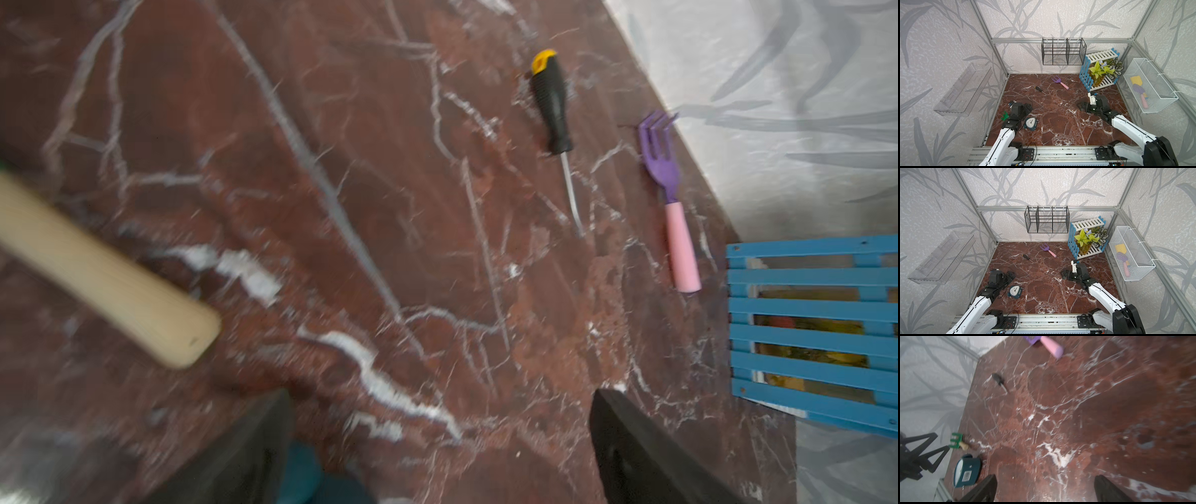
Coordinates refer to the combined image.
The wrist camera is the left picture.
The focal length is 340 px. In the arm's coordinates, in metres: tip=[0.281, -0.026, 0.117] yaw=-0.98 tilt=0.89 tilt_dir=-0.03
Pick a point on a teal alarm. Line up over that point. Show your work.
Teal alarm: at (298, 476)
Where the gripper would land: (322, 355)
Gap right in the picture ≈ -0.013 m
Gap up in the picture ≈ -0.044 m
Picture right, in the arm's axes = (cos(yaw), sin(yaw)) = (cos(-0.98), sin(-0.98)) = (0.557, -0.830)
Picture up, in the arm's axes = (-sin(yaw), cos(yaw)) = (0.830, 0.557)
Move = gap right * picture right + gap up * picture up = -0.013 * (0.557, -0.830) + (-0.044) * (0.830, 0.557) = (-0.044, -0.014) m
New position = tip + move = (0.281, -0.026) + (-0.044, -0.014) = (0.237, -0.040) m
Distance to move = sqrt((-0.044)^2 + (-0.014)^2) = 0.046 m
Lined up to begin with (within 0.02 m)? 0.046 >= 0.02, so no
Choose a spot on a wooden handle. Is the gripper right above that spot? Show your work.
Wooden handle: at (89, 267)
Where the gripper would land: (322, 355)
Gap right in the picture ≈ -0.091 m
Gap up in the picture ≈ 0.038 m
Picture right, in the arm's axes = (cos(yaw), sin(yaw)) = (cos(-0.98), sin(-0.98)) = (0.557, -0.830)
Picture up, in the arm's axes = (-sin(yaw), cos(yaw)) = (0.830, 0.557)
Move = gap right * picture right + gap up * picture up = -0.091 * (0.557, -0.830) + 0.038 * (0.830, 0.557) = (-0.019, 0.097) m
New position = tip + move = (0.281, -0.026) + (-0.019, 0.097) = (0.262, 0.071) m
Distance to move = sqrt((-0.019)^2 + 0.097^2) = 0.099 m
Lined up (within 0.02 m)? 0.099 >= 0.02, so no
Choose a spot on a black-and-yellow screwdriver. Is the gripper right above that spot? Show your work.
Black-and-yellow screwdriver: at (551, 104)
Where the gripper would land: (322, 355)
Gap right in the picture ≈ 0.182 m
Gap up in the picture ≈ 0.184 m
Picture right, in the arm's axes = (cos(yaw), sin(yaw)) = (cos(-0.98), sin(-0.98)) = (0.557, -0.830)
Picture up, in the arm's axes = (-sin(yaw), cos(yaw)) = (0.830, 0.557)
Move = gap right * picture right + gap up * picture up = 0.182 * (0.557, -0.830) + 0.184 * (0.830, 0.557) = (0.254, -0.049) m
New position = tip + move = (0.281, -0.026) + (0.254, -0.049) = (0.535, -0.075) m
Distance to move = sqrt(0.254^2 + (-0.049)^2) = 0.259 m
Lined up (within 0.02 m)? 0.259 >= 0.02, so no
